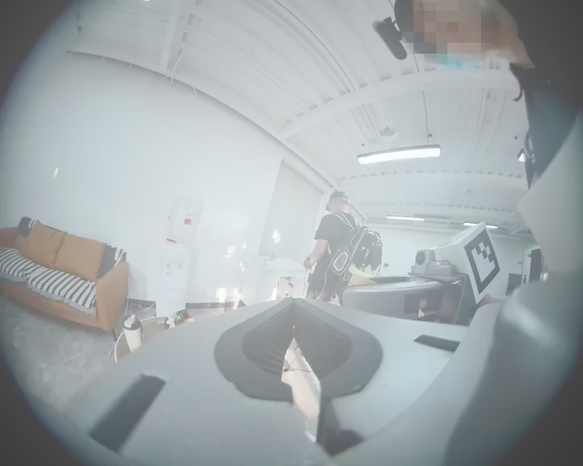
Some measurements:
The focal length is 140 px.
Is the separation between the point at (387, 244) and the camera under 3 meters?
no
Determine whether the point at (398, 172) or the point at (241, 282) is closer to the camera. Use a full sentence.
Looking at the point at (398, 172) and the point at (241, 282), what sits nearer the lens is the point at (241, 282).
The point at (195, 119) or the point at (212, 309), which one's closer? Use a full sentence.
Of the point at (195, 119) and the point at (212, 309), the one nearer the lens is the point at (195, 119).
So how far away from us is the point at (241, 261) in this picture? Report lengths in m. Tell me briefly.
The point at (241, 261) sits 1.90 meters from the camera.
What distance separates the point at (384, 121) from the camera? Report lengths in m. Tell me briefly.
The scene depth at the point at (384, 121) is 1.33 meters.
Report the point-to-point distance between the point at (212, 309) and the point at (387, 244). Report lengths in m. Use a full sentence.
The real-world distance between the point at (212, 309) and the point at (387, 244) is approximately 5.44 meters.
